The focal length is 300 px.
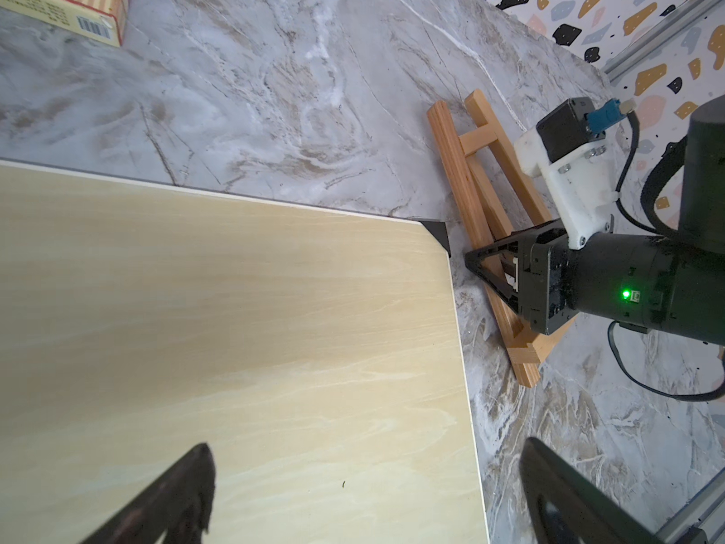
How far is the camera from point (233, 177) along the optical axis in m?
0.223

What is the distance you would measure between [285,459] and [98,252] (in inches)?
6.28

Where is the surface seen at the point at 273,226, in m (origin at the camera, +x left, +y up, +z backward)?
(0.066, 0.030, -0.227)

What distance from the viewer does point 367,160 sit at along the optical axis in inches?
11.14

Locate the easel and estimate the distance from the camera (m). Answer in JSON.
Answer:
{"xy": [450, 154], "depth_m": 0.297}

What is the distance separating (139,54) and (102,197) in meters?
0.101

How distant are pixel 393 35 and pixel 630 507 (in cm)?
56.7

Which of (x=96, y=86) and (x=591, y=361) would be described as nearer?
(x=96, y=86)

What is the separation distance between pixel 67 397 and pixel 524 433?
34.9cm

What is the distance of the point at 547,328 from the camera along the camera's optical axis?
223 millimetres

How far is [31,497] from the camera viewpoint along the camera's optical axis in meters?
0.142

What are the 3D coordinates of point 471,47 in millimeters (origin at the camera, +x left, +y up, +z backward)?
(-144, 277, -410)

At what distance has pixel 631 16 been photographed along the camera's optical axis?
554mm

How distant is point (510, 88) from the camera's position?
1.424 feet

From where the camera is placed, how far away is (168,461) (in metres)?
0.167

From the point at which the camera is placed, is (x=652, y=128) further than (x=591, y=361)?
Yes

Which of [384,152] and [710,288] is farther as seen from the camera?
[384,152]

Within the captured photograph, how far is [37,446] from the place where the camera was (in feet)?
0.482
